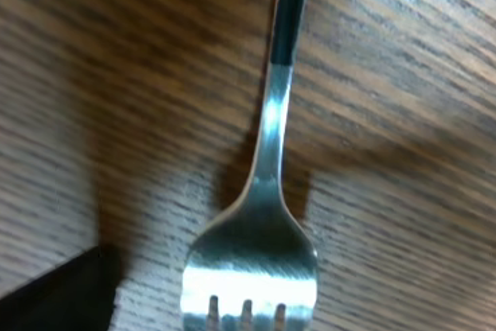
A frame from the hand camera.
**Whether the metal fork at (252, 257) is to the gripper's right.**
No.

